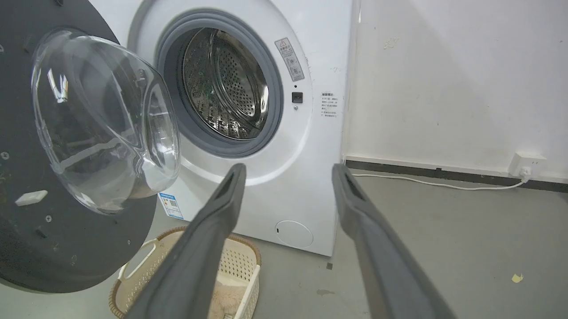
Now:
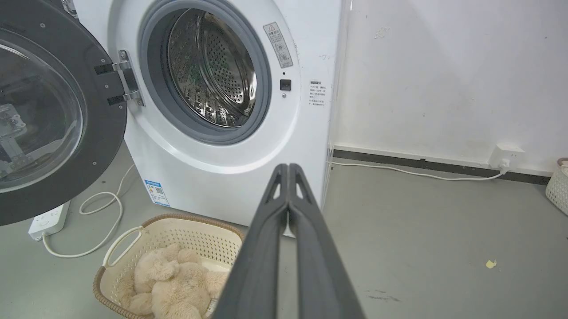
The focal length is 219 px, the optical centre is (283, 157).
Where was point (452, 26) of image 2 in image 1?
[463, 34]
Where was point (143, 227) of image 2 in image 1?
[157, 239]
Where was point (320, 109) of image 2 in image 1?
[332, 120]
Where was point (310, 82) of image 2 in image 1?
[322, 94]
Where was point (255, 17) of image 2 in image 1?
[266, 33]
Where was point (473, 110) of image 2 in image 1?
[489, 117]
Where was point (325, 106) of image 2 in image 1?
[338, 117]
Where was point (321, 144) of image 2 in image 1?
[334, 155]
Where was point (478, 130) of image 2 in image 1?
[495, 138]
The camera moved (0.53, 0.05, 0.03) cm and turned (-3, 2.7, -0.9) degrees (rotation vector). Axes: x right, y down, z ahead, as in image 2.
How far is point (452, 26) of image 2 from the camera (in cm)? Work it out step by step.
Match in image 1: (463, 34)
Lens distortion: too large to triangulate
Estimated depth ≈ 70.0 cm
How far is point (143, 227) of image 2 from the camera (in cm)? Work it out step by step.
Match in image 1: (157, 239)
Lens distortion: small
Without the rotation = (157, 239) rotated by (3, -2.7, 0.9) degrees = (144, 226)
Disparity in x = 144 - 143 = 1 px, too small to triangulate
Estimated depth ≈ 55.0 cm
